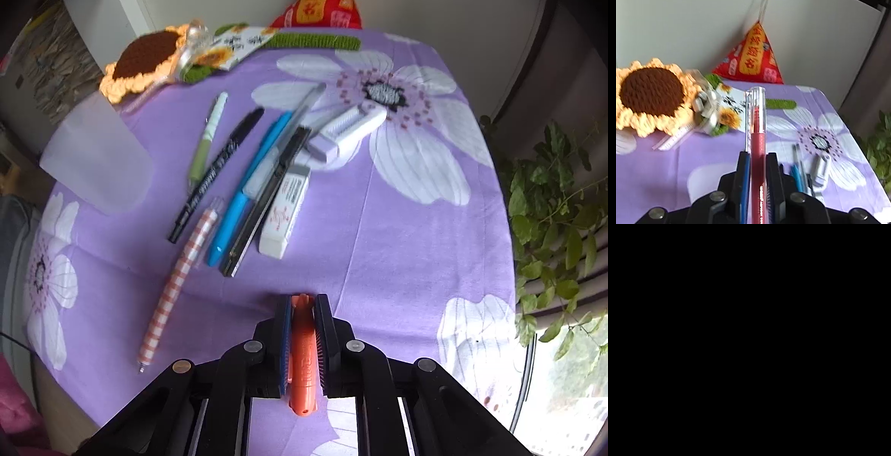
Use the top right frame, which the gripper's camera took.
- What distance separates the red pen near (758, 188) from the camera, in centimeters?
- approx. 11.9 cm
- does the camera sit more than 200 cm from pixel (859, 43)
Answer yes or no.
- no
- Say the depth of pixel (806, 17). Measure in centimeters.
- approx. 64.5 cm
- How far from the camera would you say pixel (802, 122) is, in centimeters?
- approx. 45.6 cm
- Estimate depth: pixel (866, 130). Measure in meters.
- approx. 0.878 m
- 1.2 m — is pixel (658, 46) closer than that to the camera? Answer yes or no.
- yes
